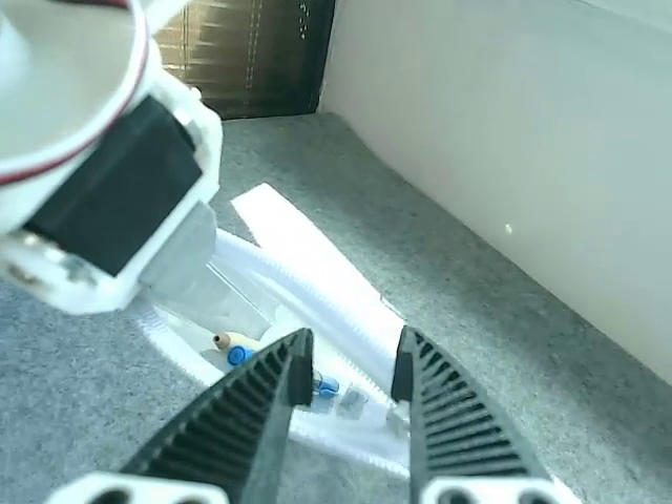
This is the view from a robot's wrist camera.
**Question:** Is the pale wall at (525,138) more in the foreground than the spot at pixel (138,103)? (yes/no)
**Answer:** no

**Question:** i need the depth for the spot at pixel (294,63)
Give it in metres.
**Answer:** 0.696 metres

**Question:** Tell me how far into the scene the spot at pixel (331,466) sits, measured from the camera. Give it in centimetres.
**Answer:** 28.9 centimetres

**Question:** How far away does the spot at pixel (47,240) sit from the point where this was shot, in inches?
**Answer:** 3.3 inches

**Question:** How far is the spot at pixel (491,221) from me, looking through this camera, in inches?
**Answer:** 20.4 inches

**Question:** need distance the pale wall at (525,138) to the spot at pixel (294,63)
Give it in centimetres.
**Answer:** 38.0 centimetres

